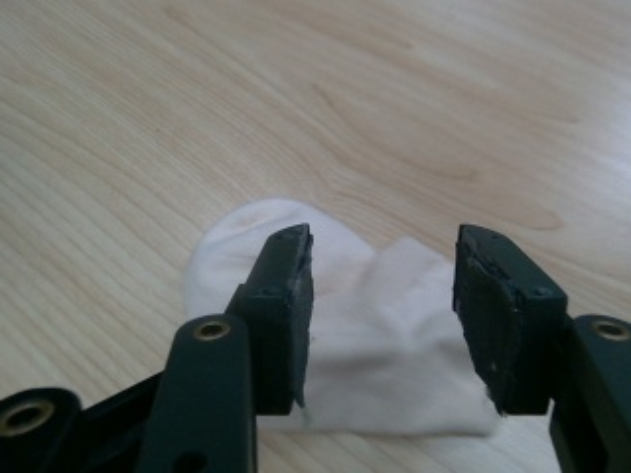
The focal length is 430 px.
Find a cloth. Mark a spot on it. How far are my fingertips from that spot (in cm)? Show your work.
Where the fingertips would meet: pixel (384, 261), depth ≈ 11.2 cm
Cloth: pixel (393, 383), depth ≈ 15.0 cm
Ahead = object depth - fingertip depth = 15.0 - 11.2 = 3.8 cm
Right of the fingertips ≈ 0.6 cm
Down from the fingertips ≈ 4.5 cm
Straight-line distance = √(ahead² + right² + down²) = √(3.8² + 0.6² + 4.5²) = 5.9 cm
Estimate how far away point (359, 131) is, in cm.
21.2
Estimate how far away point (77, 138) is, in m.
0.213
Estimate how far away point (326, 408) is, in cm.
14.8
